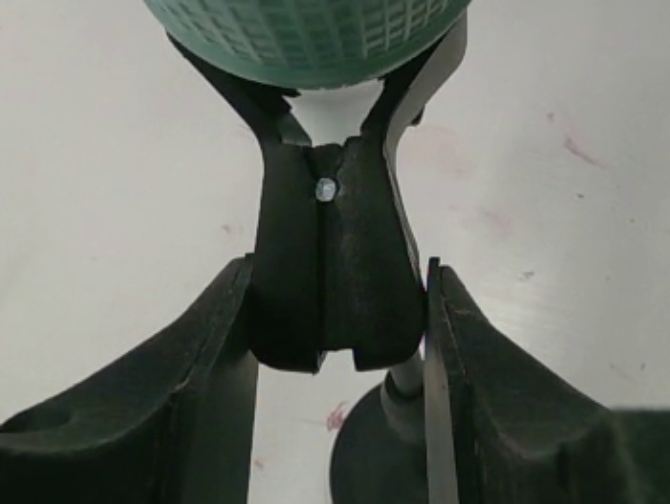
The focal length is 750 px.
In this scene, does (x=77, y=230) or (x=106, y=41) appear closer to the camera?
(x=77, y=230)

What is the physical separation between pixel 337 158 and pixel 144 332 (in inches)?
14.81

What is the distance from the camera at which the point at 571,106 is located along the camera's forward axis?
505 mm

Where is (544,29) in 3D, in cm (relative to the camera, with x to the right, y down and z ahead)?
(15.7, -16.7, 54.4)

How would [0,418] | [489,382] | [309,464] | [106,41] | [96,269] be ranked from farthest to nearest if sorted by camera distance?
[106,41], [96,269], [0,418], [309,464], [489,382]

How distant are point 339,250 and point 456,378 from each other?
0.038 metres

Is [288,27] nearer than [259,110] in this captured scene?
Yes

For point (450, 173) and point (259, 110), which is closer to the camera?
point (259, 110)

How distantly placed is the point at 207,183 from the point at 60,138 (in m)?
0.136

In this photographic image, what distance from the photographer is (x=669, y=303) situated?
42.3 cm

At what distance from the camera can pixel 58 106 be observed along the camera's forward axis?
0.599m

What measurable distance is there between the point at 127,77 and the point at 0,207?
139 millimetres

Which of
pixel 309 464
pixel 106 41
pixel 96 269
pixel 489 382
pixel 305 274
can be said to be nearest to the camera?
pixel 489 382

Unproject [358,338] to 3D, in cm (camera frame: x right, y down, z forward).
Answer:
(0.4, 1.4, 12.3)

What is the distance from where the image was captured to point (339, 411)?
43.0 centimetres

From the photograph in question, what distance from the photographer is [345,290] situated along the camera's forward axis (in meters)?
0.124

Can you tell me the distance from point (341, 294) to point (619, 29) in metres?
0.488

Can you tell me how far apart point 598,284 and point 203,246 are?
0.252 meters

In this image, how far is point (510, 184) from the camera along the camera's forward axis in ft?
1.581

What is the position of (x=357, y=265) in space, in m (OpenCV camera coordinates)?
(0.004, 0.002, 0.124)

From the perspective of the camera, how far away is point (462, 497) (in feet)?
0.298

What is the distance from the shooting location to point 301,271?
125 mm

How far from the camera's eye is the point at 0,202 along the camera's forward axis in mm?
558
